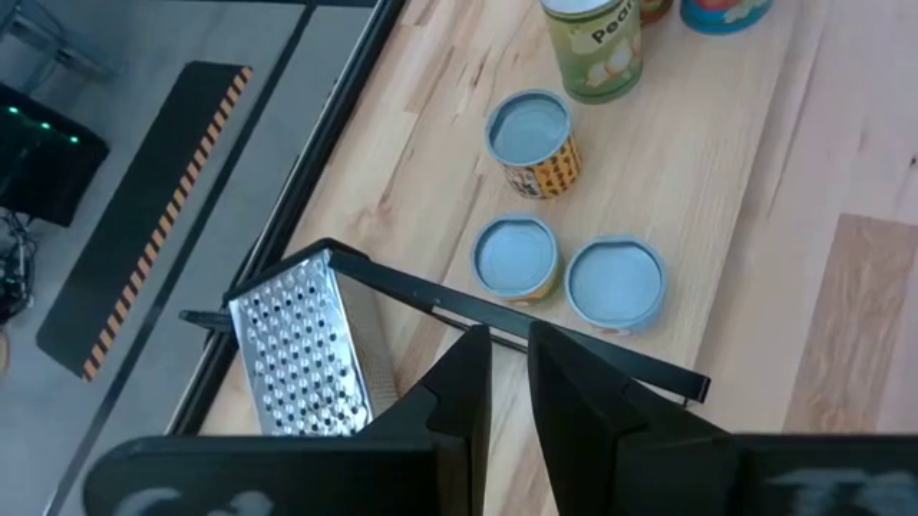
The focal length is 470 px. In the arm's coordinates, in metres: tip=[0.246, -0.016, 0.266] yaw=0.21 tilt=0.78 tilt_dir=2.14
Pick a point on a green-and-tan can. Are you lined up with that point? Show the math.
Green-and-tan can: at (594, 26)
Where the gripper would land, going straight down: (598, 412)
Gap right in the picture ≈ 0.034 m
Gap up in the picture ≈ 0.242 m
Picture right, in the arm's axes = (cos(yaw), sin(yaw)) = (cos(0.21), sin(0.21)) = (0.978, 0.208)
Picture up, in the arm's axes = (-sin(yaw), cos(yaw)) = (-0.208, 0.978)
Move = gap right × picture right + gap up × picture up = 0.034 × (0.978, 0.208) + 0.242 × (-0.208, 0.978) = (-0.017, 0.244) m
Target = tip + move = (0.246, -0.016) + (-0.017, 0.244) = (0.229, 0.228) m
Distance to move = √((-0.017)² + 0.244²) = 0.245 m
Lined up (within 0.02 m)? 0.245 ≥ 0.02, so no
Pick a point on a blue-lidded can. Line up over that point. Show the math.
Blue-lidded can: at (706, 20)
Where the gripper would land, going straight down: (598, 412)
Gap right in the picture ≈ 0.119 m
Gap up in the picture ≈ 0.286 m
Picture right, in the arm's axes = (cos(yaw), sin(yaw)) = (cos(0.21), sin(0.21)) = (0.978, 0.208)
Picture up, in the arm's axes = (-sin(yaw), cos(yaw)) = (-0.208, 0.978)
Move = gap right × picture right + gap up × picture up = 0.119 × (0.978, 0.208) + 0.286 × (-0.208, 0.978) = (0.057, 0.304) m
Target = tip + move = (0.246, -0.016) + (0.057, 0.304) = (0.303, 0.288) m
Distance to move = √(0.057² + 0.304²) = 0.309 m
Lined up before moving (within 0.02 m)? 0.309 ≥ 0.02, so no
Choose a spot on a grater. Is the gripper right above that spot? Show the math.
Grater: at (317, 363)
Where the gripper would land, going straight down: (598, 412)
Gap right in the picture ≈ -0.220 m
Gap up in the picture ≈ 0.042 m
Picture right, in the arm's axes = (cos(yaw), sin(yaw)) = (cos(0.21), sin(0.21)) = (0.978, 0.208)
Picture up, in the arm's axes = (-sin(yaw), cos(yaw)) = (-0.208, 0.978)
Move = gap right × picture right + gap up × picture up = -0.220 × (0.978, 0.208) + 0.042 × (-0.208, 0.978) = (-0.224, -0.005) m
Target = tip + move = (0.246, -0.016) + (-0.224, -0.005) = (0.022, -0.021) m
Distance to move = √((-0.224)² + (-0.005)²) = 0.224 m
Lined up (within 0.02 m)? 0.224 ≥ 0.02, so no
